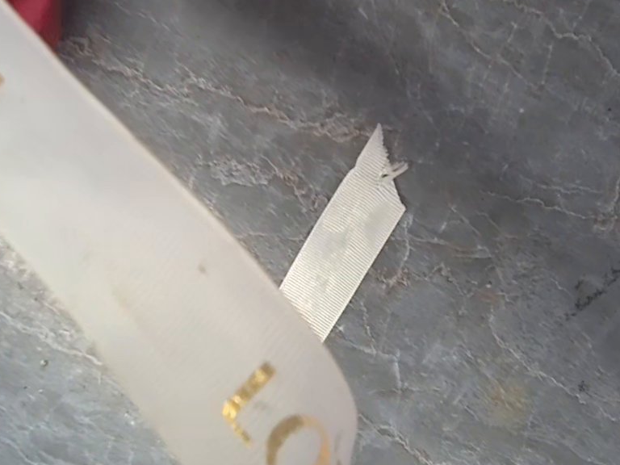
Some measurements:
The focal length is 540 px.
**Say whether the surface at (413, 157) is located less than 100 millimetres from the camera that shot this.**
No.

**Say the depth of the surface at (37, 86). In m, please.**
Approximately 0.083 metres.

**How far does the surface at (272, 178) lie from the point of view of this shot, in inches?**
7.7 inches or so.

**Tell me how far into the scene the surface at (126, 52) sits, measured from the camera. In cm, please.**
Estimated at 18.5 centimetres.

